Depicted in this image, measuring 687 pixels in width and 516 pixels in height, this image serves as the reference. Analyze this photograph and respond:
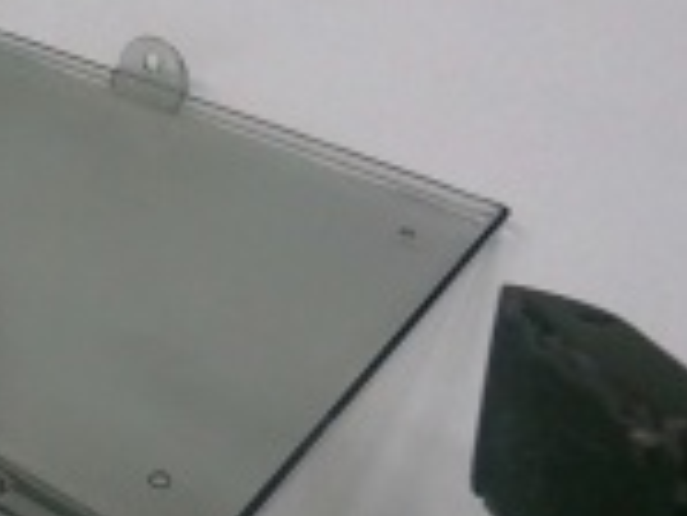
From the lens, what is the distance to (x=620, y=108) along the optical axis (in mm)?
250

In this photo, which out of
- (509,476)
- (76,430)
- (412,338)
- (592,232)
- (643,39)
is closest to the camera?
(509,476)

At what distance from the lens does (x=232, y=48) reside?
261 millimetres

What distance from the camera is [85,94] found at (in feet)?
0.81

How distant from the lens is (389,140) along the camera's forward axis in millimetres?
239

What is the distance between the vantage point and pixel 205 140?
0.24m

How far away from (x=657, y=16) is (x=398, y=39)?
2.54 inches

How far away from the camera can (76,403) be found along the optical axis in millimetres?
184

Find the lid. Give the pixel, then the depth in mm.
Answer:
(16, 228), 214 mm

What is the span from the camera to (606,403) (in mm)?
83

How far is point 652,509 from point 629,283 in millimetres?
141

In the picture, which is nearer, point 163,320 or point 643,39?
point 163,320

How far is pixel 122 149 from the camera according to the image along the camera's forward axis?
0.23 meters

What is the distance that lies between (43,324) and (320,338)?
5.5 centimetres

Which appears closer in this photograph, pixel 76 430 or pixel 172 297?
pixel 76 430

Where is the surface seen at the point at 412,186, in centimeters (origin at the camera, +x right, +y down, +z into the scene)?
(1.4, -1.5, 22.9)

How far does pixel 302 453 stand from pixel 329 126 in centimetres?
9.0

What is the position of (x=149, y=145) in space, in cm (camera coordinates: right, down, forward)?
(-4.6, -2.7, 23.4)
